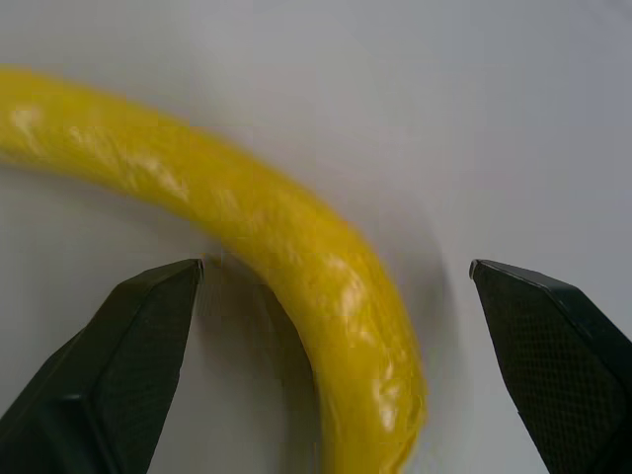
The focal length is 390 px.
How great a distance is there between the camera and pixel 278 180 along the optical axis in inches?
3.11

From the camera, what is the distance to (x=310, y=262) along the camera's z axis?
7.3 centimetres

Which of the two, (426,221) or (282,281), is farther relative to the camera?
(426,221)

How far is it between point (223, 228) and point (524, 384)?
2.62 inches

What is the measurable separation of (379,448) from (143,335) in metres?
0.048

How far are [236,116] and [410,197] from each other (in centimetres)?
5.8

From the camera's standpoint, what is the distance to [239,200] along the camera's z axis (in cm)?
7.5

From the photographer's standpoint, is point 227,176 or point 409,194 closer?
point 227,176

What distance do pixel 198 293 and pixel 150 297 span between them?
32 millimetres

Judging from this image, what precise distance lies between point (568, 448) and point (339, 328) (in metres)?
0.043

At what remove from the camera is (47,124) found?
76 millimetres

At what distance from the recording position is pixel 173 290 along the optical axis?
74 mm

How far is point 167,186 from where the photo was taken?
0.077 m

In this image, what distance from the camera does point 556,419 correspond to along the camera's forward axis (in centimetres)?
6.7

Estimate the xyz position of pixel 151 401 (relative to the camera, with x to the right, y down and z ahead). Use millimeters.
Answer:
(-28, 29, 69)

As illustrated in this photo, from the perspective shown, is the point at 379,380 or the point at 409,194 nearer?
the point at 379,380

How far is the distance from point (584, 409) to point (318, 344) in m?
0.044

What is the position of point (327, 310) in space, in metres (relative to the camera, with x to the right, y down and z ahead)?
(0.003, 0.014, 0.073)

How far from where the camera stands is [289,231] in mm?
74

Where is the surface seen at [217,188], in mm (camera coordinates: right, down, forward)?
(-18, -9, 75)

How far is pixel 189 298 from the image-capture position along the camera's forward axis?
7.8 centimetres
